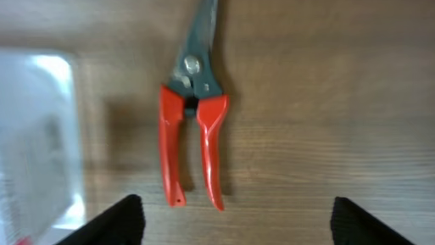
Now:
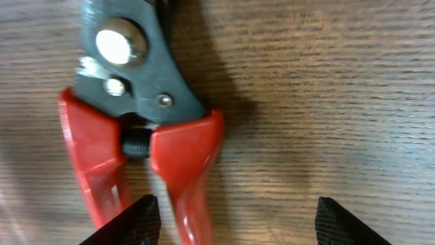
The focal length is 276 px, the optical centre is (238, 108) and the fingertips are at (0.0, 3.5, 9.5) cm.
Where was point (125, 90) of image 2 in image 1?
[190, 85]
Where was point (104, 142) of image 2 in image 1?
[177, 106]
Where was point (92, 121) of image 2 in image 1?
[173, 97]
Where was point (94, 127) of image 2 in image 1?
[173, 99]
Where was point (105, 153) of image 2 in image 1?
[176, 111]
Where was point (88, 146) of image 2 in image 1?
[169, 107]
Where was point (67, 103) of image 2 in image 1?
[162, 88]
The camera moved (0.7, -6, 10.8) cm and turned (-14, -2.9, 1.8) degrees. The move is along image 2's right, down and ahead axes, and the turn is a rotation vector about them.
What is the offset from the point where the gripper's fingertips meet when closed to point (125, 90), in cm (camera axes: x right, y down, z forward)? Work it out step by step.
Match in image 1: (190, 85)
Lens distortion: small
With the camera's turn undone = (190, 85) rotated by (14, 2.9, -1.8) degrees = (200, 16)
Shift in x = 200 - 125 = 75 px
Pixels from centre = 200 - 238 = -38 px
Depth = (focal length · move right - pixels from centre · move ahead) / shift = (276 · 0.7 - (-38) · 10.8) / 75 = (193.2 - (-410.4)) / 75 = 603.6 / 75 = 8.0 cm
Right of the camera = (x - centre x) · depth / focal length = (125 - 238) · 8.0 / 276 = -3.3 cm
Down from the camera = (y - centre y) · depth / focal length = (90 - 108) · 8.0 / 276 = -0.5 cm
From the fingertips = (right, down, depth) - fingertips = (-3.3, -0.5, 8.0) - (0.0, 3.5, 9.5) = (-3.3, -4.0, -1.5) cm
Between the fingers? no
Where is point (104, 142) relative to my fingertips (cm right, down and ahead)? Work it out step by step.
Match in image 1: (177, 106)
Lens distortion: small
With the camera's turn undone = (177, 106) rotated by (14, 2.9, -1.8) degrees = (189, 39)
Shift in y = 39 - 142 = -103 px
Pixels from centre = 39 - 108 = -69 px
Depth = (focal length · move down - pixels from centre · move ahead) / shift = (276 · (-6) - (-69) · 10.8) / (-103) = (-1656 - (-745.2)) / (-103) = -910.8 / (-103) = 8.8 cm
Right of the camera = (x - centre x) · depth / focal length = (104 - 238) · 8.8 / 276 = -4.3 cm
Down from the camera = (y - centre y) · depth / focal length = (142 - 108) · 8.8 / 276 = 1.1 cm
From the fingertips = (right, down, depth) - fingertips = (-4.3, 1.1, 8.8) - (0.0, 3.5, 9.5) = (-4.3, -2.4, -0.7) cm
Between the fingers? no
